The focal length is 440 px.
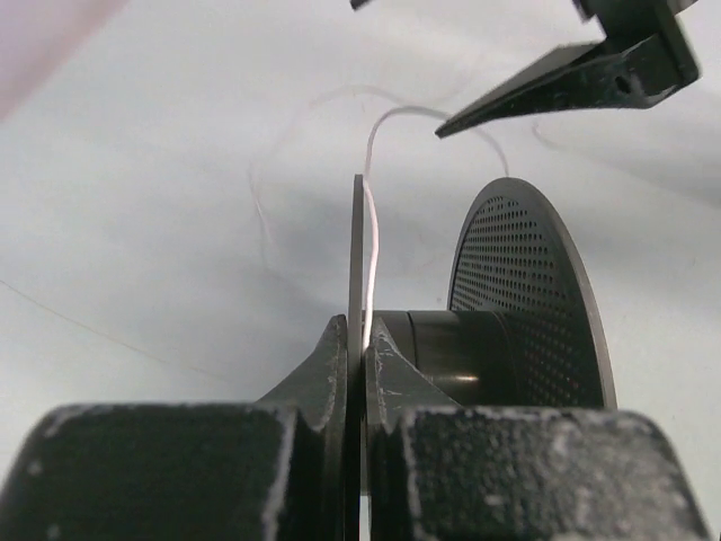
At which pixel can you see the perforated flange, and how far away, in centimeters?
(530, 294), 16.0 centimeters

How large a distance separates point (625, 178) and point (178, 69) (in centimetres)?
46.1

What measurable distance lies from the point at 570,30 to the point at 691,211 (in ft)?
0.797

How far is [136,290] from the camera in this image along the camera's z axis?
0.362m

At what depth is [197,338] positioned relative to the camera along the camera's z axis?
1.141 ft

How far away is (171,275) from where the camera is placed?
0.367 m

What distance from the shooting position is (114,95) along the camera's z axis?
43.8 centimetres

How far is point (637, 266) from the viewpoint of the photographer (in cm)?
38.4

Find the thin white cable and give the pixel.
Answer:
(375,238)

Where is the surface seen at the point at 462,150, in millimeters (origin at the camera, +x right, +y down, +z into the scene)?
(95, -119, 425)

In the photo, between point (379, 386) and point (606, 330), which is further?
point (606, 330)

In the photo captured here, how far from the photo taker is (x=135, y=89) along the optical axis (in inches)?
17.37

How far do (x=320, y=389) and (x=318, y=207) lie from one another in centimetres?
32.1

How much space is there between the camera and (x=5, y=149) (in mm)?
409

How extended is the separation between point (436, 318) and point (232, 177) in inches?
11.40

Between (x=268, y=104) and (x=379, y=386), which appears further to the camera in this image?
(x=268, y=104)

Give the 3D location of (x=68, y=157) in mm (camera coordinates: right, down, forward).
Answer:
(-278, -109, 408)

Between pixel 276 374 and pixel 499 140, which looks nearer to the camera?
pixel 276 374

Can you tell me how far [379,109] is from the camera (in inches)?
17.35
